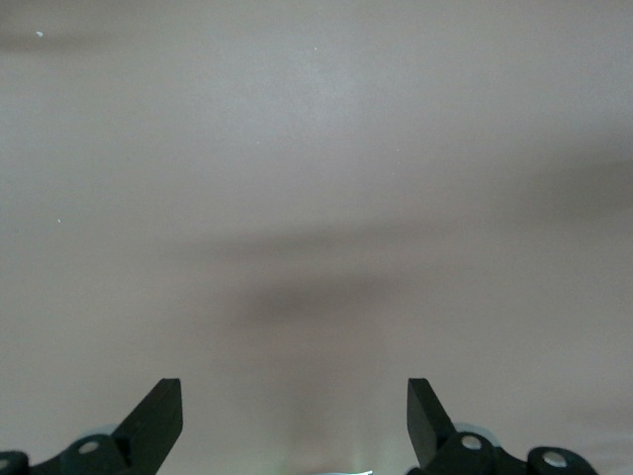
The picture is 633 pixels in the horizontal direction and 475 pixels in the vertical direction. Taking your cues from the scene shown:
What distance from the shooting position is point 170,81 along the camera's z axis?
0.504 metres

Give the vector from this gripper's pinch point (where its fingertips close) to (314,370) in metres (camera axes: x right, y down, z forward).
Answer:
(0.001, 0.149, 0.463)

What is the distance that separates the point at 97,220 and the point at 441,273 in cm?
51.6

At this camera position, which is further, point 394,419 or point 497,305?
point 394,419

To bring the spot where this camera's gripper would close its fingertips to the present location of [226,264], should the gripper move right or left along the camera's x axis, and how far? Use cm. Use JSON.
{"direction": "left", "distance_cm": 12.8}

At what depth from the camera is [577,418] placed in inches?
26.30

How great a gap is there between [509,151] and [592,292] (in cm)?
27.2

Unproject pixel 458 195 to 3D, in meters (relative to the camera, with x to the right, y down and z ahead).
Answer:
(0.202, -0.067, 0.556)

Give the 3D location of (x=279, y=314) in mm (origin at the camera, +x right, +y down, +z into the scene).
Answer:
(-63, 113, 598)

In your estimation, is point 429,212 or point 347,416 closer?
point 429,212

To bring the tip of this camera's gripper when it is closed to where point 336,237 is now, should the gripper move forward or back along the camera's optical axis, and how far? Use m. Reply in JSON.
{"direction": "forward", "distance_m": 0.404}

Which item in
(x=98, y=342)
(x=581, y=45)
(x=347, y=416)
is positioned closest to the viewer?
(x=581, y=45)

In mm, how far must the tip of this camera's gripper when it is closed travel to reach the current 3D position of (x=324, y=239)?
410

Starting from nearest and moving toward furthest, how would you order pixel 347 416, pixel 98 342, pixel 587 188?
pixel 587 188 → pixel 98 342 → pixel 347 416

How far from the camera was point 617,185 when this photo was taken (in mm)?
559

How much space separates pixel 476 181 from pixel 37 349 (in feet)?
2.373

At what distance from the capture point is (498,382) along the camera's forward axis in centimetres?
64.3

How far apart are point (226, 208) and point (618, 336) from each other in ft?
2.182

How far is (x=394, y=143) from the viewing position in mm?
534

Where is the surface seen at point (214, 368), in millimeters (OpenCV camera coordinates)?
(-171, 206, 621)

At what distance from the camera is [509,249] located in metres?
0.581

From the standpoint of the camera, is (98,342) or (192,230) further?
(98,342)

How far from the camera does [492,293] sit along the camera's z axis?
59.9 cm

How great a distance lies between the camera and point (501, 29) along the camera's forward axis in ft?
1.635

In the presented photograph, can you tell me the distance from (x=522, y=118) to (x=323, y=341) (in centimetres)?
44.0

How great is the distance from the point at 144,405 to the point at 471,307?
55.9 cm

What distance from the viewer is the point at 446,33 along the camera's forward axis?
1.633 feet
